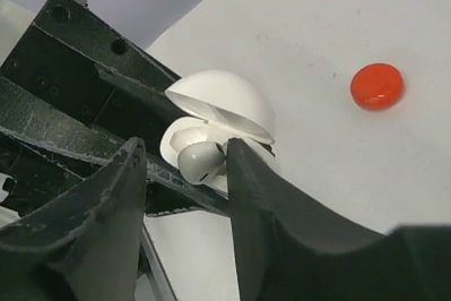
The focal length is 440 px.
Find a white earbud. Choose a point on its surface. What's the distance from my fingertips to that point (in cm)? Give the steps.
Where the fingertips would meet: at (187, 148), depth ~ 14.9 cm
White earbud: at (201, 160), depth ~ 15.1 cm
Ahead = object depth - fingertip depth = 15.1 - 14.9 = 0.2 cm
Right of the fingertips ~ 0.5 cm
Down from the fingertips ~ 0.4 cm
Total distance = sqrt(ahead**2 + right**2 + down**2) = sqrt(0.2**2 + 0.5**2 + 0.4**2) = 0.7 cm
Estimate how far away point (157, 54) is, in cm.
68.9
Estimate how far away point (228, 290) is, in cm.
40.8
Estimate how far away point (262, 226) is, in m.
0.081
